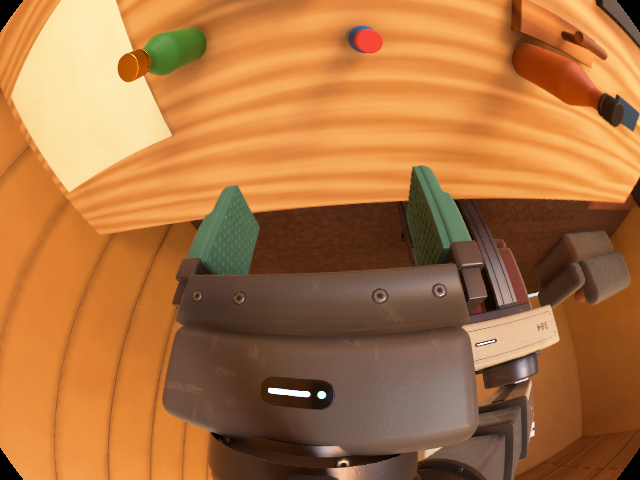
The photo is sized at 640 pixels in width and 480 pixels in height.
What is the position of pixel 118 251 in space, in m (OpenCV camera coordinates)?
(-1.127, 0.064, 0.938)

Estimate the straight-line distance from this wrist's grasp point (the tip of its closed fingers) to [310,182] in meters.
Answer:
0.284

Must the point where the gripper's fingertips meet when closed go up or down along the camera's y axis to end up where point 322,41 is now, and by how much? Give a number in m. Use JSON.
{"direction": "up", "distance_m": 0.224}

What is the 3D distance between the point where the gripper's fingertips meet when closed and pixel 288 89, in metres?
0.235

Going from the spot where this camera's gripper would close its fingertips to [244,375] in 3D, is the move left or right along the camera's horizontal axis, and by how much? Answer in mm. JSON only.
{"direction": "left", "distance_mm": 24}

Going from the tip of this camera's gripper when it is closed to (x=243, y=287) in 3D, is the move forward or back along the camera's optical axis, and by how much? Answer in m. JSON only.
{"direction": "back", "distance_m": 0.058}

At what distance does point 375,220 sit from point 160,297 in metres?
1.561

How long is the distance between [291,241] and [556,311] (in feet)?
15.581

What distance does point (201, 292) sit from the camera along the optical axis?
0.237 ft

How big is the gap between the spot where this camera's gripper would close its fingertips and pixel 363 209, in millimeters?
1378

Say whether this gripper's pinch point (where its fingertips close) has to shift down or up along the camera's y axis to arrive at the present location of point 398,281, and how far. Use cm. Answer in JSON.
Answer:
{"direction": "down", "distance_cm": 3.5}

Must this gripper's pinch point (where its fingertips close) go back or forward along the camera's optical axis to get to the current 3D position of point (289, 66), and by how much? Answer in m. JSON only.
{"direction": "forward", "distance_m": 0.111}

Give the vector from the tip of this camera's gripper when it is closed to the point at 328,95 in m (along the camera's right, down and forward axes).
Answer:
(0.008, -0.176, 0.145)

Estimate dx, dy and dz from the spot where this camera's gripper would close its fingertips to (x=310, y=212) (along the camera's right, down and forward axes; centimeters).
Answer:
(-6.6, -15.9, 138.5)

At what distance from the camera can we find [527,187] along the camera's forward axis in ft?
1.147

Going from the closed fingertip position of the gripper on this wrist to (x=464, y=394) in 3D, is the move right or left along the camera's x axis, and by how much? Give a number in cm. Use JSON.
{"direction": "right", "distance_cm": 3.2}

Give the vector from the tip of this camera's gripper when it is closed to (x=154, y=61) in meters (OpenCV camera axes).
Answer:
(-0.174, -0.160, 0.012)

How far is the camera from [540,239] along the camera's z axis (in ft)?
5.157

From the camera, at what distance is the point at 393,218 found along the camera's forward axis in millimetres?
1517

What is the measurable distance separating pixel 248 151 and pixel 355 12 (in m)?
0.268
